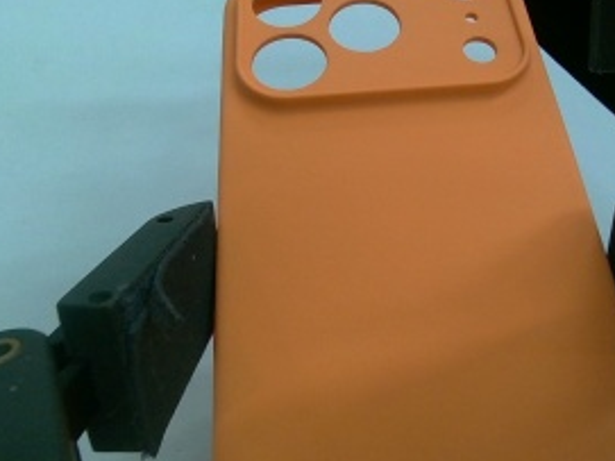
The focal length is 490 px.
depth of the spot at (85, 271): 16.4 centimeters
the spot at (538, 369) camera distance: 7.3 centimeters
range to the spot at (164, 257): 7.5 centimeters
